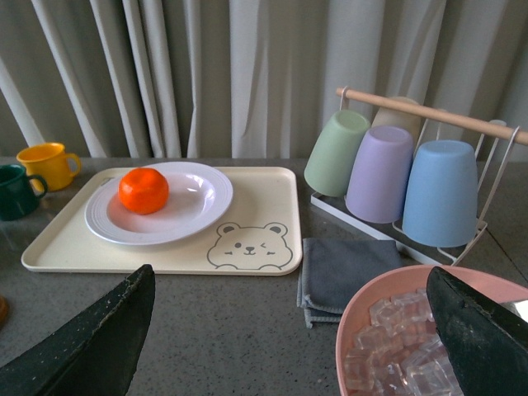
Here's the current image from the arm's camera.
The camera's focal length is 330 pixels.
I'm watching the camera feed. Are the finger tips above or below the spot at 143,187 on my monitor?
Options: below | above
below
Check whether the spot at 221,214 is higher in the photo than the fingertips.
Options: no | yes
yes
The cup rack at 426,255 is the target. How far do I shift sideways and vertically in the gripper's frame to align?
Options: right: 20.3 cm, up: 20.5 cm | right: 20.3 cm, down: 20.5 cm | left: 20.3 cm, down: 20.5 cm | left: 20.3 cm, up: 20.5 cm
right: 20.3 cm, down: 20.5 cm
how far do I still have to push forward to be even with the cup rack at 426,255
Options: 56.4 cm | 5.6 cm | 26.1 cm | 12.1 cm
26.1 cm
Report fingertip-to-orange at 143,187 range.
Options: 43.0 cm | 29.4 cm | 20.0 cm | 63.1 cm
43.0 cm
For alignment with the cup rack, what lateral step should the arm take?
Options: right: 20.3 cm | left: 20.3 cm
right: 20.3 cm
